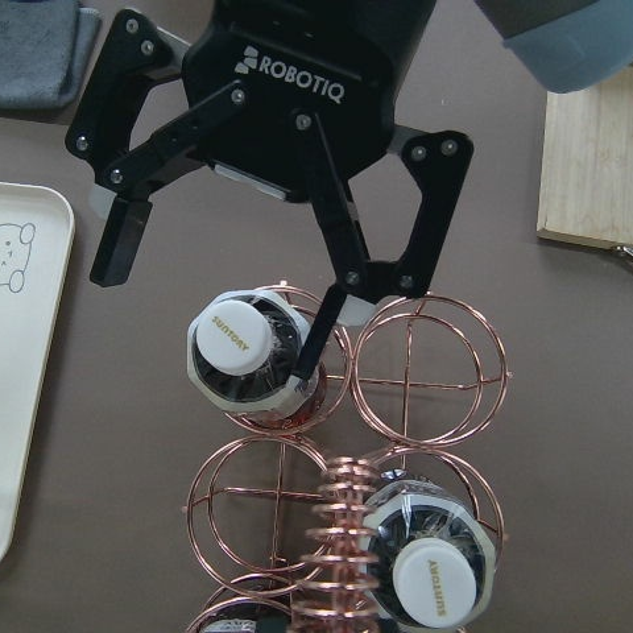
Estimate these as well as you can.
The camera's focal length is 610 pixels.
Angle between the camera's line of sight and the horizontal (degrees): 76 deg
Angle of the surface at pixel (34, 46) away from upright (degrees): 88 deg
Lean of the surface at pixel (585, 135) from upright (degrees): 89 deg
